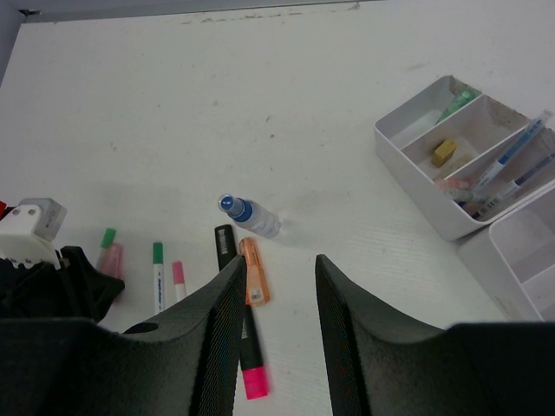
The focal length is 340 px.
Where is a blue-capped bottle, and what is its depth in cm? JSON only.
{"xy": [249, 216], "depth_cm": 34.6}
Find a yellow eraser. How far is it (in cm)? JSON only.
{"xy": [446, 149], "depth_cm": 36.6}
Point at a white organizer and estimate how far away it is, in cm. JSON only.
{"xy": [484, 127], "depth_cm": 34.4}
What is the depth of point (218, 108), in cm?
50.0
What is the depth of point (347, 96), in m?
0.45
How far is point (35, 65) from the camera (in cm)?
63.1
